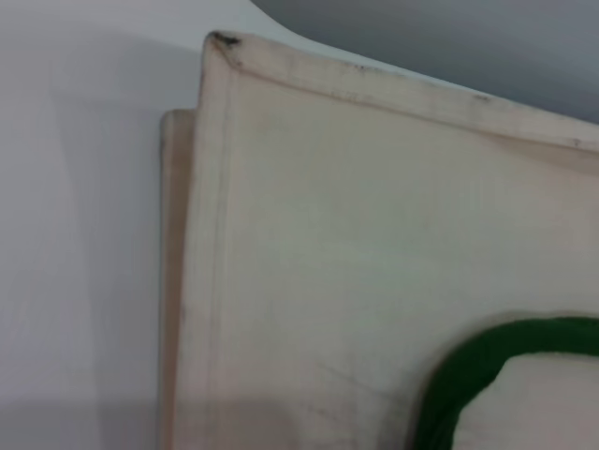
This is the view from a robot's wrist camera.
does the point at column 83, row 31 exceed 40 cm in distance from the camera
No.
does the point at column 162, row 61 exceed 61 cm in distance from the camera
No.
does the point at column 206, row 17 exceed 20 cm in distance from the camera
Yes.
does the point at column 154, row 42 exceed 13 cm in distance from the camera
Yes.
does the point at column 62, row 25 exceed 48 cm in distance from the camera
No.
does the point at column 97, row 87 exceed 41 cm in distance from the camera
No.
